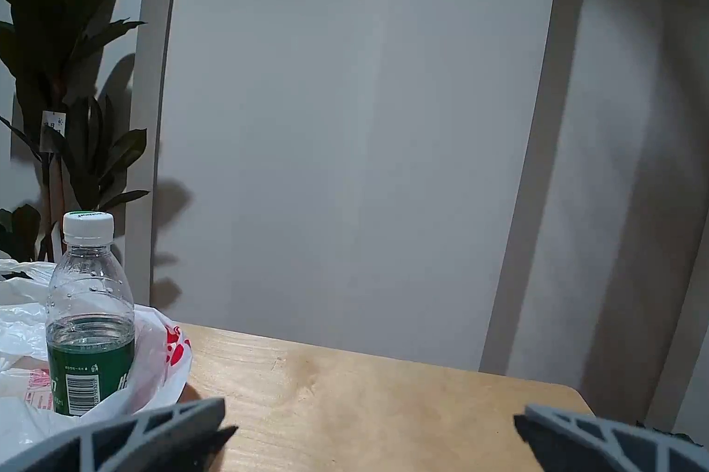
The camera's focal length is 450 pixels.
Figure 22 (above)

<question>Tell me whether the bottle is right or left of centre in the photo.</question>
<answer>Left.</answer>
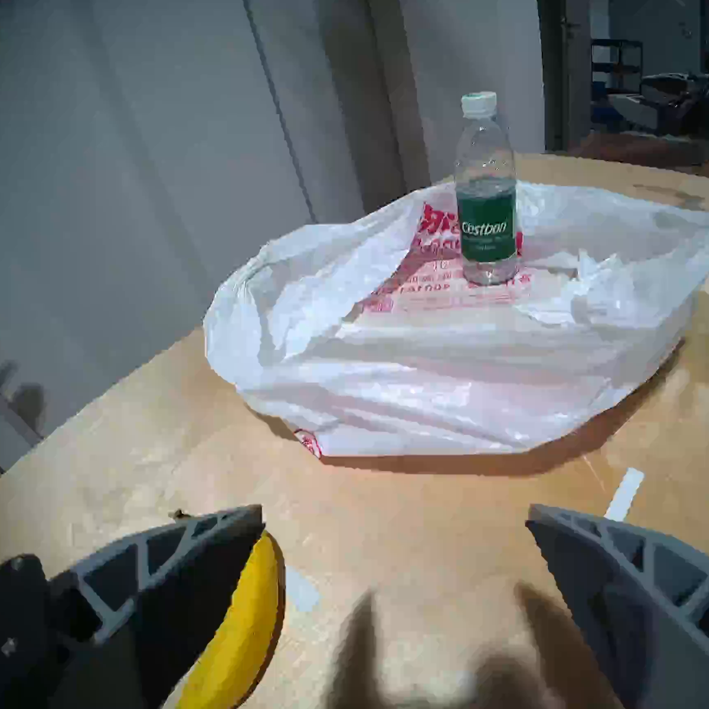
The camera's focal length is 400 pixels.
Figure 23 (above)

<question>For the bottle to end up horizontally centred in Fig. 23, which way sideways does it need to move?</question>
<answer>Left.</answer>
